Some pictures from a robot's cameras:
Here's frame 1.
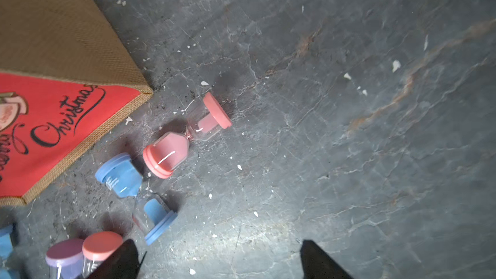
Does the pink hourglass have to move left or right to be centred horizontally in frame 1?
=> right
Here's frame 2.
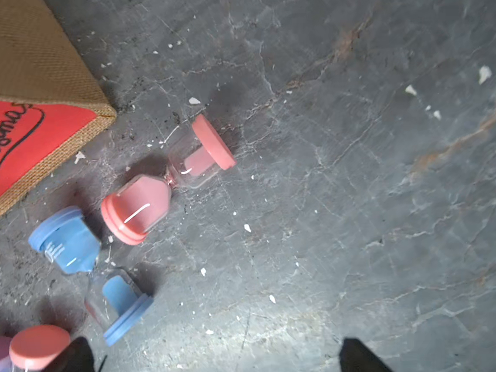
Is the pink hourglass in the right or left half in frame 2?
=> left
